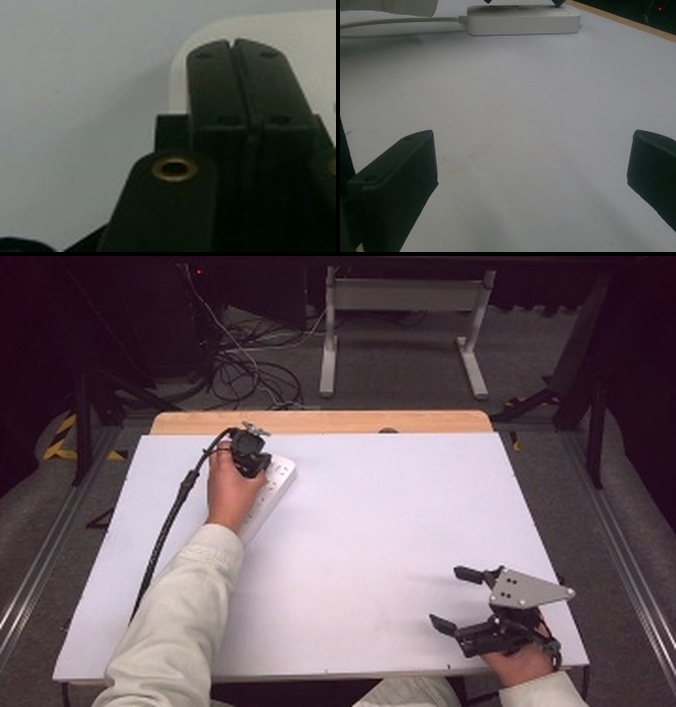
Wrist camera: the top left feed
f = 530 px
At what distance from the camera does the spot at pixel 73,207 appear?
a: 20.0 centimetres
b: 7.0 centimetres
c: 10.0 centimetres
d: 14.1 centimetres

d: 14.1 centimetres

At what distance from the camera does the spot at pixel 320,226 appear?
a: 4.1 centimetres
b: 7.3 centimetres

b: 7.3 centimetres

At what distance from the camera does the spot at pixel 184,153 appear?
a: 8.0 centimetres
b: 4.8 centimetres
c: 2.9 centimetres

a: 8.0 centimetres

